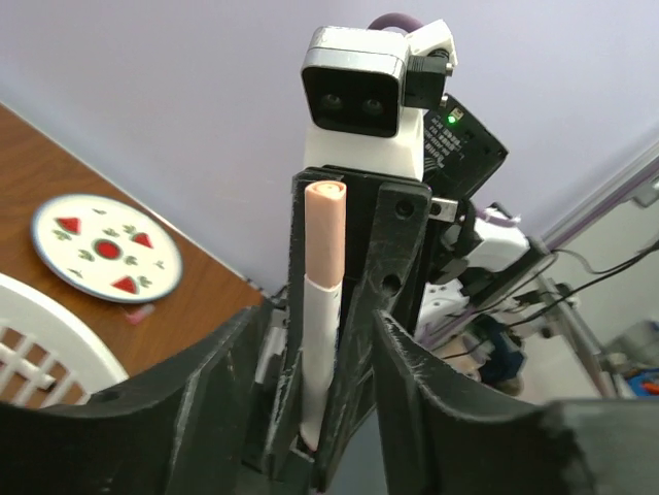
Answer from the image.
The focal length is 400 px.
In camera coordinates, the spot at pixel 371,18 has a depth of 0.61 meters.
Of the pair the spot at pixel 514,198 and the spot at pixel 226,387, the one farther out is the spot at pixel 514,198.
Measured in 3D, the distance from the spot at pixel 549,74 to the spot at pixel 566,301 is 0.43 meters.
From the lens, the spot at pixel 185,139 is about 0.72 meters away.
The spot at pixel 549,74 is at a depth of 0.62 meters.
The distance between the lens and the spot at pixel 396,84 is 0.16 meters.
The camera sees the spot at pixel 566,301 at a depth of 0.79 meters.
